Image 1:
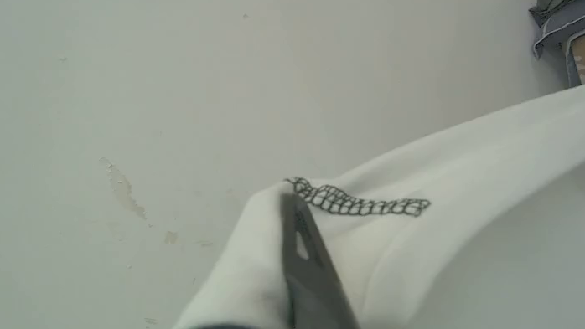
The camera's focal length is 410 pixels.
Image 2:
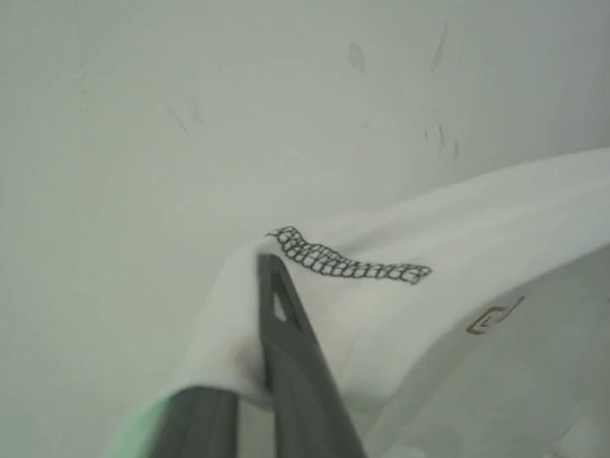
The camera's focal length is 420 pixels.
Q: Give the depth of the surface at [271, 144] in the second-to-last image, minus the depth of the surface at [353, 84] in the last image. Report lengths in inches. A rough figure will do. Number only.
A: 12
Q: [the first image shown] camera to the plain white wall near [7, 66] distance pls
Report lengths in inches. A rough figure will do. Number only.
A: 18
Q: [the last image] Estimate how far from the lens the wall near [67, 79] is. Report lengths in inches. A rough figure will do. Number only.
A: 8
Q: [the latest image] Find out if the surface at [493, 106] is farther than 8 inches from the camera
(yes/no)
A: Yes.
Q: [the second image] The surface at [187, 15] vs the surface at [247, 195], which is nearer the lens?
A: surface at [187, 15]
